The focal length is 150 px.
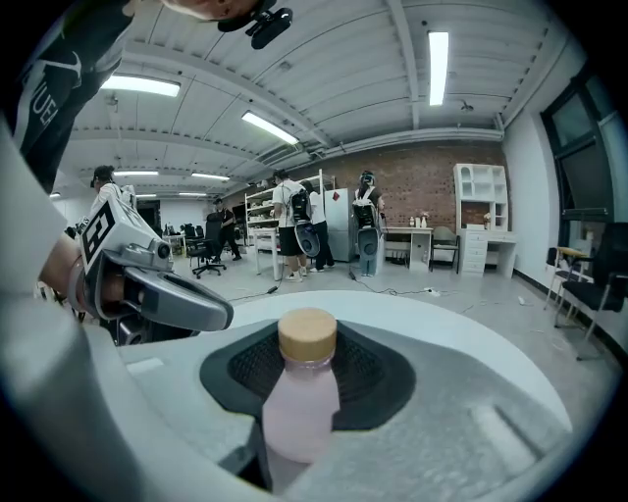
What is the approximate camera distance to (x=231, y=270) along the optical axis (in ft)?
9.34

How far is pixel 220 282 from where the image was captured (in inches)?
85.16

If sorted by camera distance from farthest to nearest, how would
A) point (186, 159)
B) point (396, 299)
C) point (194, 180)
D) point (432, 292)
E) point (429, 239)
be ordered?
1. point (194, 180)
2. point (186, 159)
3. point (429, 239)
4. point (432, 292)
5. point (396, 299)

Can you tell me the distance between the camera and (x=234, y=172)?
4.47 m

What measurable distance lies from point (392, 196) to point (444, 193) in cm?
109.0

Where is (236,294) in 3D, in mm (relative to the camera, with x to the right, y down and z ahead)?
(-978, 611, 1783)

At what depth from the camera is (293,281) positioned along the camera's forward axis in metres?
2.17

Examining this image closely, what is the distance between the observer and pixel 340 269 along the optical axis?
8.748 ft

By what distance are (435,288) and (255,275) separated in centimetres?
276.4

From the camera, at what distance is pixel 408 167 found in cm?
254.2

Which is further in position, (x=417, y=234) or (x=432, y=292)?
(x=417, y=234)

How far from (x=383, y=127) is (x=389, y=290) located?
325.4cm

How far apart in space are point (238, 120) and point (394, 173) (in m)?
3.31

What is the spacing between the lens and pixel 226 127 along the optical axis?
7.459 ft

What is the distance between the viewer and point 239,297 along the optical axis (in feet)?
5.60

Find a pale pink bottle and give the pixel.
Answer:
(297, 398)

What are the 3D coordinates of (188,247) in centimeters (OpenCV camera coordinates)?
(-412.5, -1.6, 417.1)

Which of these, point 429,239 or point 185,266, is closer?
point 429,239
